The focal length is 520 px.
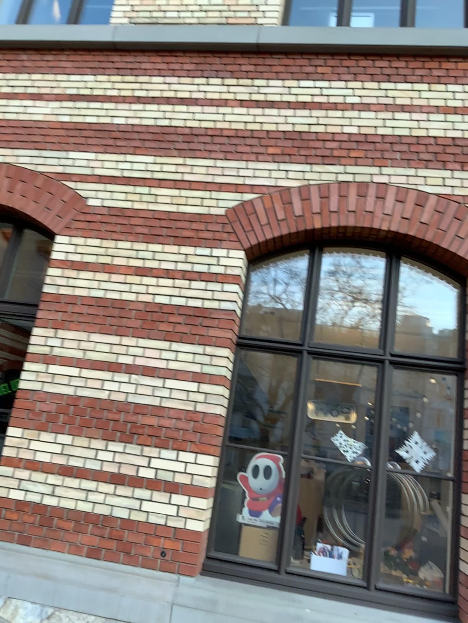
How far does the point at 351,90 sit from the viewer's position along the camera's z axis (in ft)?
14.1

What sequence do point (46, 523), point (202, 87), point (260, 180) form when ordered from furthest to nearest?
point (202, 87), point (260, 180), point (46, 523)

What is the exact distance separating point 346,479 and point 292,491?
39 centimetres

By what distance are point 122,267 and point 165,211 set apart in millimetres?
572

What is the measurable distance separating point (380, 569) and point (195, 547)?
1.27 m

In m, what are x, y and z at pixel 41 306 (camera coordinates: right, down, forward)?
(-1.52, 0.01, 4.12)

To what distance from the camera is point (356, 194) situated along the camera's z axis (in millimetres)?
4023

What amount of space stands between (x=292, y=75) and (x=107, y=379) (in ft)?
9.62

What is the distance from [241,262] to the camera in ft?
13.1

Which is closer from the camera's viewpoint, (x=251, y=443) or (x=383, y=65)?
(x=251, y=443)

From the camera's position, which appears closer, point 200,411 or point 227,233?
point 200,411

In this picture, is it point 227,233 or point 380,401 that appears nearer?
point 380,401

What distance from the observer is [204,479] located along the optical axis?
3.55 meters

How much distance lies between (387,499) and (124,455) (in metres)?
1.89

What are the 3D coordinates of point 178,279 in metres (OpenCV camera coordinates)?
(-0.43, -0.19, 4.00)

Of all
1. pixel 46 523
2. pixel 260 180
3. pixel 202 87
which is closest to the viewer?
pixel 46 523

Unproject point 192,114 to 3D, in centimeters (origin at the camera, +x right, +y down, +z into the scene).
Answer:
(-35, -163, 443)

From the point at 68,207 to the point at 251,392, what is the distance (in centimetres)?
214

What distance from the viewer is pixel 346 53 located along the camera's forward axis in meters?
4.38

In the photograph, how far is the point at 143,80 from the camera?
461 centimetres

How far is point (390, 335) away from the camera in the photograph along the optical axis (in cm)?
392

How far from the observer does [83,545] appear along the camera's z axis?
353cm

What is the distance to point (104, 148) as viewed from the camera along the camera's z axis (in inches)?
174
